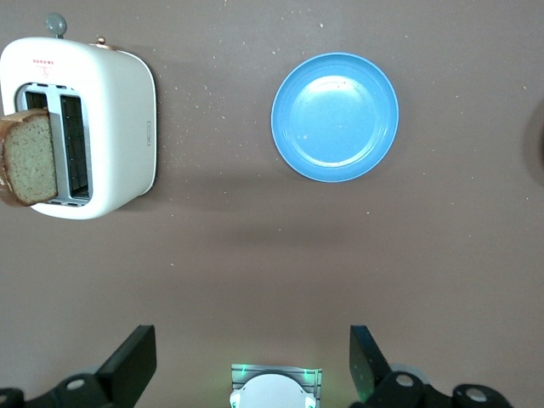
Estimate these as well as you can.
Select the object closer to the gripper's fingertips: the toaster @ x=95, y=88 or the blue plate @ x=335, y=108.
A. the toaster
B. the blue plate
A.
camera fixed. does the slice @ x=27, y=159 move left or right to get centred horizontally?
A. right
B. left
A.
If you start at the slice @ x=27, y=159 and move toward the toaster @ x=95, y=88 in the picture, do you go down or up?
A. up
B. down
A.
